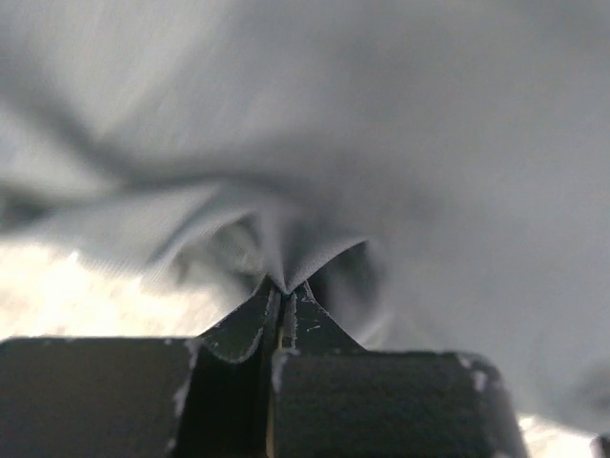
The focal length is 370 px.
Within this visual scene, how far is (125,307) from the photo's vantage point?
0.19m

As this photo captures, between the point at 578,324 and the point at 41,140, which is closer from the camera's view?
the point at 41,140

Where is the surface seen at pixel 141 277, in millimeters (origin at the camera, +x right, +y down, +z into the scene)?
(-79, 22, 182)

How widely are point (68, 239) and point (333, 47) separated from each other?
138mm

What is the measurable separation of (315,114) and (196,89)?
0.05m

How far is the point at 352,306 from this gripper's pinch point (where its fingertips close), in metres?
0.06

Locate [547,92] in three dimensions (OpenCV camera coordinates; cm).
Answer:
(10.0, -5.7, 15.1)

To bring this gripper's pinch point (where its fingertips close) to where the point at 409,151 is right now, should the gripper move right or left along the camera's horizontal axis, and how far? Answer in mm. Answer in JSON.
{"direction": "right", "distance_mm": 51}

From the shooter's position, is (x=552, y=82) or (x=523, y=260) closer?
(x=552, y=82)

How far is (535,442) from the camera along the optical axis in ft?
1.03

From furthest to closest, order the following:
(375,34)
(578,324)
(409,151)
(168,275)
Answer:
(578,324) → (168,275) → (409,151) → (375,34)

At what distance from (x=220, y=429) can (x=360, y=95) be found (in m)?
0.13

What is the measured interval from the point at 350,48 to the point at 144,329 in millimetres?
172

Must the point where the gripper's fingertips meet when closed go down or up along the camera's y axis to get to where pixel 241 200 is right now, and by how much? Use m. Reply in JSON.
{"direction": "up", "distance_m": 0.031}

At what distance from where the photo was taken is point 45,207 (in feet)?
0.52

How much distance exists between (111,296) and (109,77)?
0.352ft

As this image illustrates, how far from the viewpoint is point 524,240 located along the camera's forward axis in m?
0.19

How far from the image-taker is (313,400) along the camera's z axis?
1.21 inches

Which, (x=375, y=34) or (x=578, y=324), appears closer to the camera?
(x=375, y=34)

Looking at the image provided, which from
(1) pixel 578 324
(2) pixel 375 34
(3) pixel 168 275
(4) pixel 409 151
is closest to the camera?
(2) pixel 375 34

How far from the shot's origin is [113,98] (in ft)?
0.45

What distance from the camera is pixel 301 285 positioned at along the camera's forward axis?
0.400 ft

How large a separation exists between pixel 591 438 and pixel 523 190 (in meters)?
0.28

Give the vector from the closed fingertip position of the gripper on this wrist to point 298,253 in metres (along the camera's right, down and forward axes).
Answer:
(0.004, -0.008, 0.016)

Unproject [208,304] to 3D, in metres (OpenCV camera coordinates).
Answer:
(-0.050, 0.039, 0.197)

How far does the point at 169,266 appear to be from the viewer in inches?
6.98

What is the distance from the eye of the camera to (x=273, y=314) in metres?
0.10
